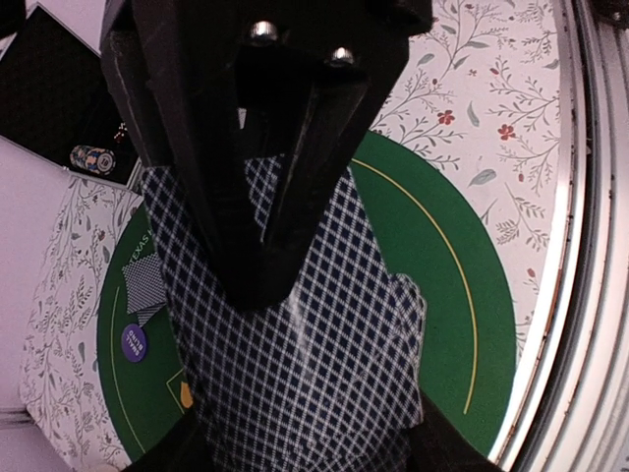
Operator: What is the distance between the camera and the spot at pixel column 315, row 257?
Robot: About 8.4 cm.
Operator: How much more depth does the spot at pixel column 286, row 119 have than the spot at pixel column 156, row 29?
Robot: About 4.1 cm.
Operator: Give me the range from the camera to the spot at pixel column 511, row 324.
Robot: About 23.5 cm.
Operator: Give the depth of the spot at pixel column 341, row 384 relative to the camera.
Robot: About 7.7 cm.
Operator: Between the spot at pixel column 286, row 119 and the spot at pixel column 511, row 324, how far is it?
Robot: About 24.9 cm.
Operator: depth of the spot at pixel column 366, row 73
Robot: About 7.4 cm.
